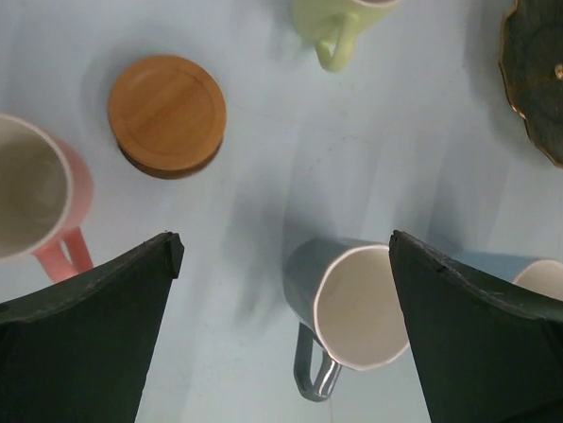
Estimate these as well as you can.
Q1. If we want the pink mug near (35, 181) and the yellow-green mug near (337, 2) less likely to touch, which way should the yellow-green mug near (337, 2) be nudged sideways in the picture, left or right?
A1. Right.

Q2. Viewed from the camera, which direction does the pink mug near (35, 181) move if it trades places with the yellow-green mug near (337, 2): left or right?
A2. Right.

